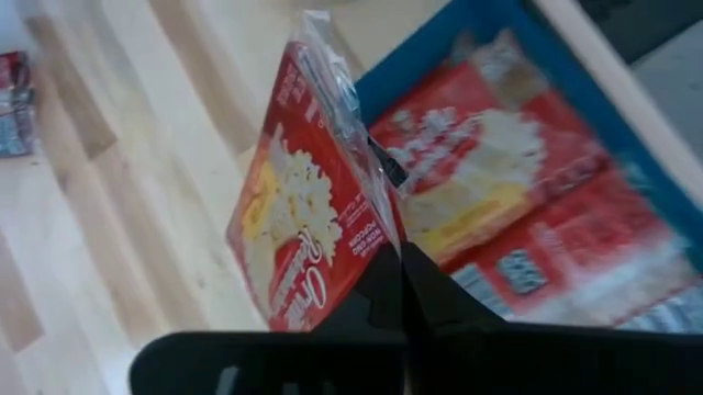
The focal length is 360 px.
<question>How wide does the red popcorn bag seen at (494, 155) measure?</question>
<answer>Close to 10.4 cm.</answer>
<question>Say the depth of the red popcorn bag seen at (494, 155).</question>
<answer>It's about 20.2 cm away.</answer>
